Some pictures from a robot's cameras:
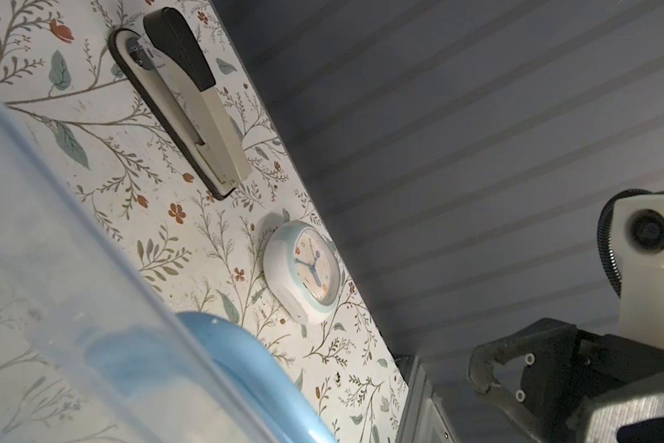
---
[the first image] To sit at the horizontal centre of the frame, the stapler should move right.
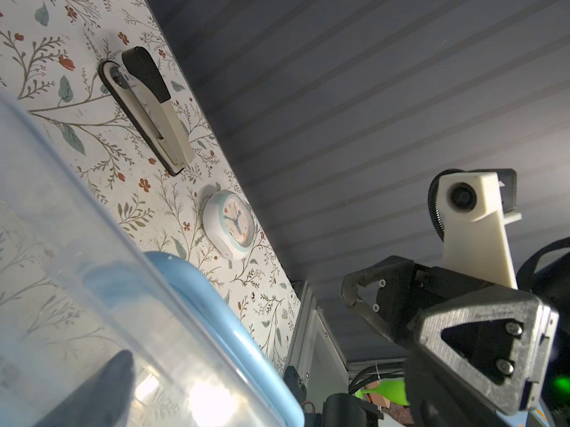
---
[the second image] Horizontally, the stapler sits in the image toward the left.
